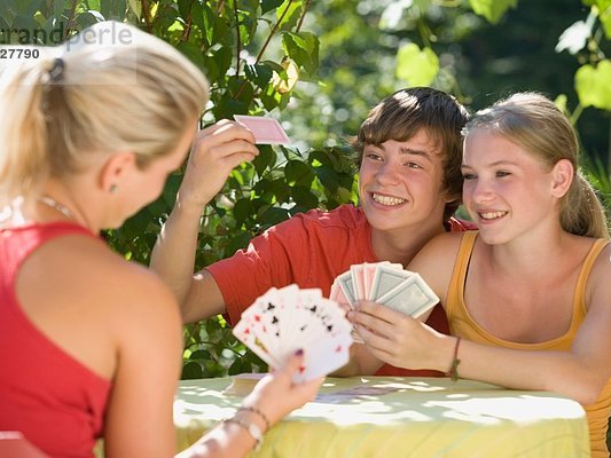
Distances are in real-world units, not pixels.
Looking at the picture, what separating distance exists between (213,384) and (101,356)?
3.19ft

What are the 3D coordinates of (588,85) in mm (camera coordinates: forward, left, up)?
(6623, -1526, 775)

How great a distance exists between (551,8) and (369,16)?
192 inches

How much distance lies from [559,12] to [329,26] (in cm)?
741

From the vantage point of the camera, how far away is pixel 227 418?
95.2 inches

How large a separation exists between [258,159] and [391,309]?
1.23 metres

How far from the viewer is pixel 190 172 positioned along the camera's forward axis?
3.20m

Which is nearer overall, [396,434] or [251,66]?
[396,434]

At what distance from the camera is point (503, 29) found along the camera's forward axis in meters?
22.0

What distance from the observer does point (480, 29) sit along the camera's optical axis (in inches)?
862

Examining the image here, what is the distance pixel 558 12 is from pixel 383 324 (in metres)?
19.3

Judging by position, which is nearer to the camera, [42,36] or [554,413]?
[554,413]

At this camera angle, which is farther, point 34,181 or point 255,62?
point 255,62

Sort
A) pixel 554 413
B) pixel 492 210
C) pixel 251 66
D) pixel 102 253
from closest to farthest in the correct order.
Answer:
pixel 102 253
pixel 554 413
pixel 492 210
pixel 251 66

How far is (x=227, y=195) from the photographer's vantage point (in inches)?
165

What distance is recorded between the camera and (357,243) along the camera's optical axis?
11.7 feet

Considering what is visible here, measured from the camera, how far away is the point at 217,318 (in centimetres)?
412

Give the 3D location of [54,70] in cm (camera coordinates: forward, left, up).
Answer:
(211, 43, 27)

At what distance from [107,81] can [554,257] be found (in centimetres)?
159

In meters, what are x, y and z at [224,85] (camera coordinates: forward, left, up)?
(3.97, 0.26, 0.46)

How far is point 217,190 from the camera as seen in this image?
3211mm

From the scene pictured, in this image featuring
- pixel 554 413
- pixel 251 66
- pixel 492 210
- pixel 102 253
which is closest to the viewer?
pixel 102 253

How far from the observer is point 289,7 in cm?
414
